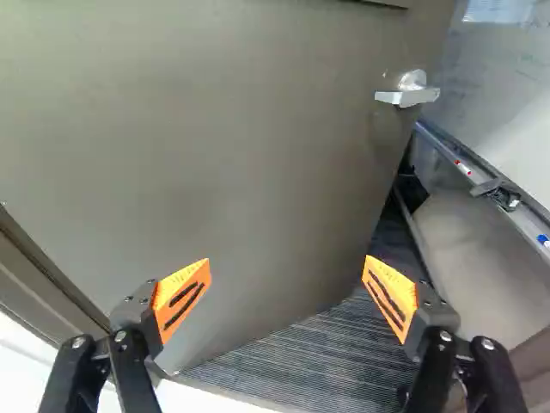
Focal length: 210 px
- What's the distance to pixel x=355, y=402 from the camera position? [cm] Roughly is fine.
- 81cm
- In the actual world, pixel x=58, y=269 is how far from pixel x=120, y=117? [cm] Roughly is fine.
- 35cm
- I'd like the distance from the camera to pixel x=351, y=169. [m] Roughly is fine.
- 0.58m
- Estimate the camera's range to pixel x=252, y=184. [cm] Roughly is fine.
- 48cm
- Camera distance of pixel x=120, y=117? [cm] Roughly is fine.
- 32cm
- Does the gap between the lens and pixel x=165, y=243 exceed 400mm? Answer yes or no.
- yes
